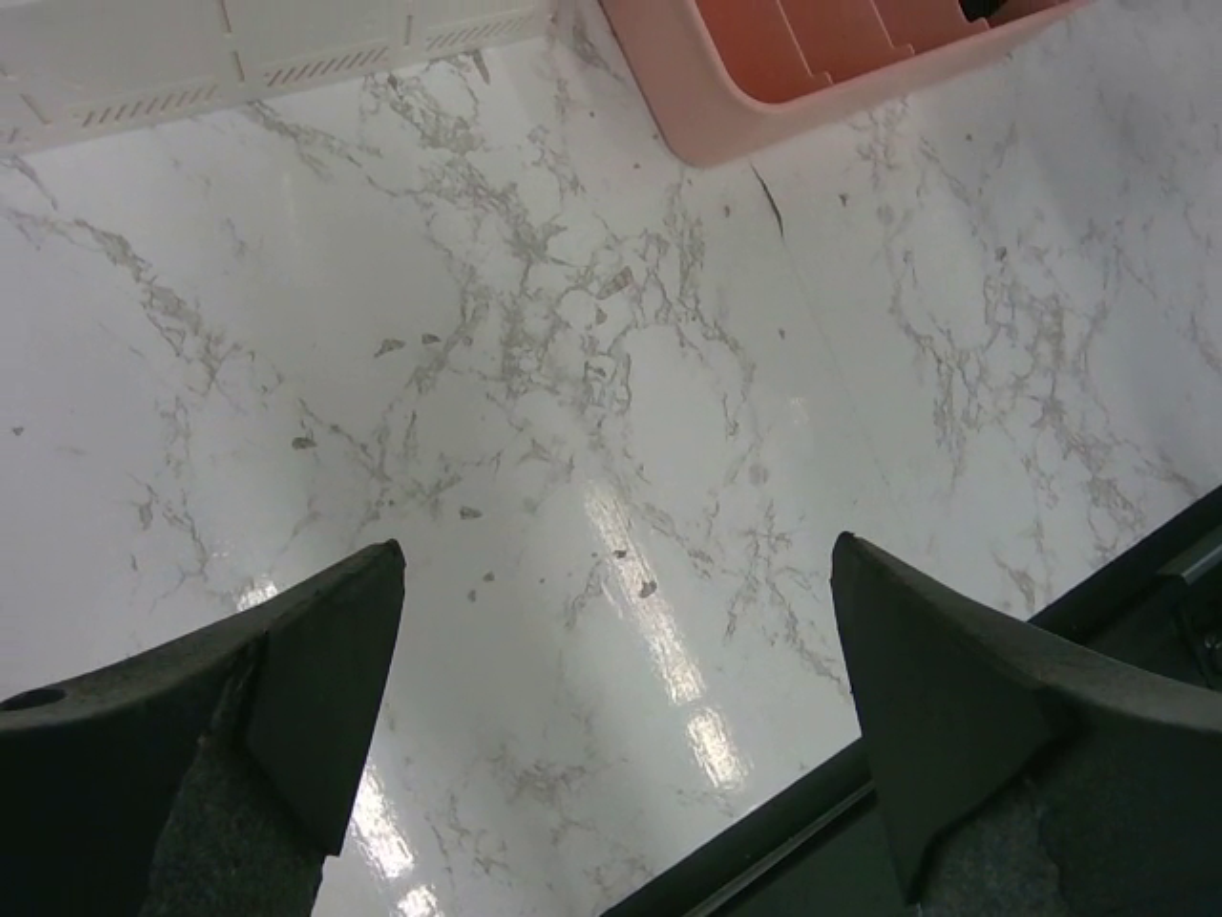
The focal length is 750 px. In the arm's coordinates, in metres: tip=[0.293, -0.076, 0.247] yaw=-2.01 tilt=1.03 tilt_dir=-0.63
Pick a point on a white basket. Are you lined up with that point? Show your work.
White basket: pixel (90, 67)
Spot straight below the gripper: (474, 553)
Gap right in the picture ~ -0.163 m
Gap up in the picture ~ 0.192 m
Picture right, in the arm's axes = (cos(yaw), sin(yaw)) = (cos(-2.01), sin(-2.01)) = (-0.425, -0.905)
Picture up, in the arm's axes = (-sin(yaw), cos(yaw)) = (0.905, -0.425)
Move = gap right * picture right + gap up * picture up = -0.163 * (-0.425, -0.905) + 0.192 * (0.905, -0.425) = (0.243, 0.066) m
Goal = tip + move = (0.293, -0.076) + (0.243, 0.066) = (0.536, -0.010) m
Distance to move = sqrt(0.243**2 + 0.066**2) = 0.252 m
Lined up (within 0.02 m)? 0.252 >= 0.02, so no
